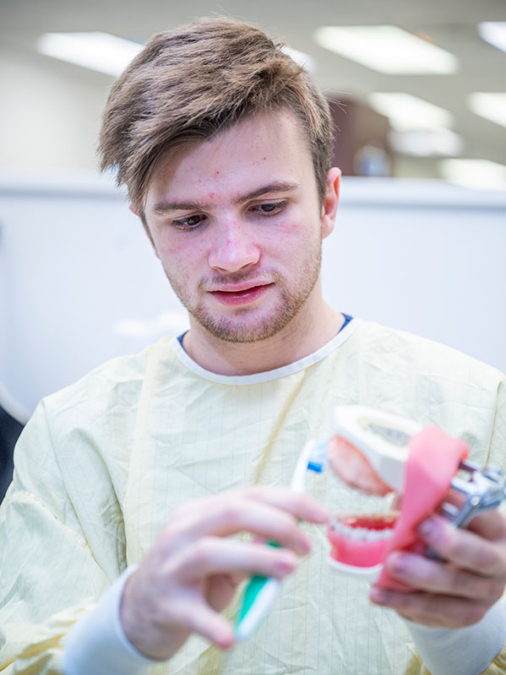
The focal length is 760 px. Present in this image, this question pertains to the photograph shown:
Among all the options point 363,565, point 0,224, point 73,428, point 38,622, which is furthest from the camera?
point 0,224

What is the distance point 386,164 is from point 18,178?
8.68 ft

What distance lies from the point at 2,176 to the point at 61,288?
0.31m

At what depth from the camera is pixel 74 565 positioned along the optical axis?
996 mm

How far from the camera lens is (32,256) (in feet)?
6.11

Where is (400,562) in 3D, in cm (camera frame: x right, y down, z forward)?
(12, 18, 61)

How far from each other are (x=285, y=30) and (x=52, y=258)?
2592mm

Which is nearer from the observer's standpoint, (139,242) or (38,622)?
(38,622)

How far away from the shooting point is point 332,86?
5.00 metres

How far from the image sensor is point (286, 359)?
3.69 ft

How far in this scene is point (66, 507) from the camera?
1070 mm

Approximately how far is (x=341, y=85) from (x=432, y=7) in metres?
1.40

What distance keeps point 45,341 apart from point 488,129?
4.59 m

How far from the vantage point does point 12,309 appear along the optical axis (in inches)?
74.4

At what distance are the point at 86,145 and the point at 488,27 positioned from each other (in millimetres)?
2581

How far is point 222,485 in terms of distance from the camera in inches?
41.2

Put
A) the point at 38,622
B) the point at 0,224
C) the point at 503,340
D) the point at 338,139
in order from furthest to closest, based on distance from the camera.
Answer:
1. the point at 338,139
2. the point at 0,224
3. the point at 503,340
4. the point at 38,622

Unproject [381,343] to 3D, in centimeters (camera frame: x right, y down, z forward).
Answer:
(19, 1, 113)

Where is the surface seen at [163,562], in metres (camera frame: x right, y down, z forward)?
(-0.07, 0.18, 0.61)

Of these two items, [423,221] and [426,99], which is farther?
[426,99]

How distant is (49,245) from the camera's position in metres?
1.84

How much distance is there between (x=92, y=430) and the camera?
111 cm

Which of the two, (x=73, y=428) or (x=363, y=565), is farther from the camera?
(x=73, y=428)
